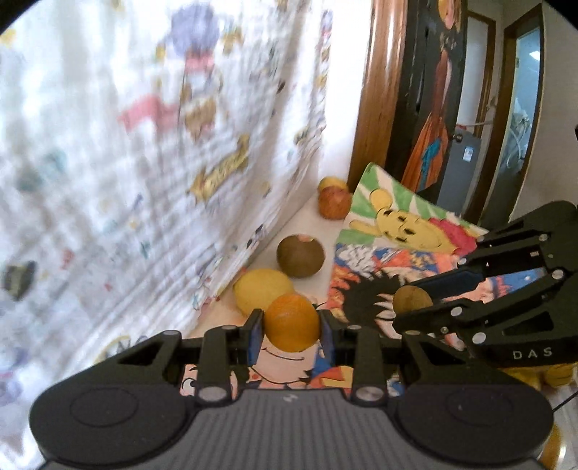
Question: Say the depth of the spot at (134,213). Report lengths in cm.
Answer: 11.3 centimeters

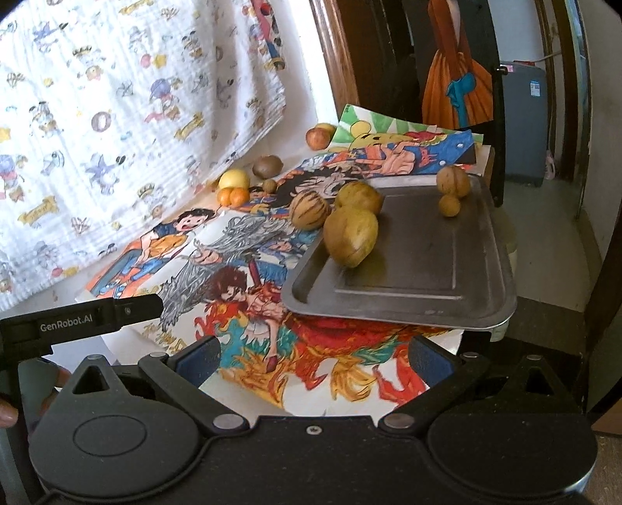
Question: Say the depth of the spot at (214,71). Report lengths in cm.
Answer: 44.8 centimeters

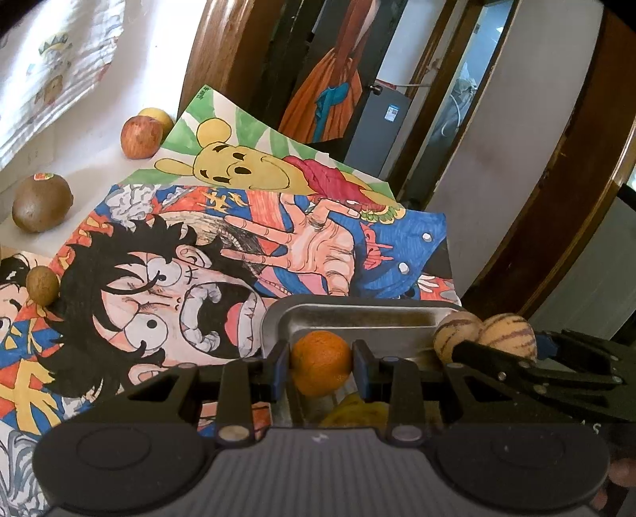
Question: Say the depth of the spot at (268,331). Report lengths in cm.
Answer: 18.4 centimeters

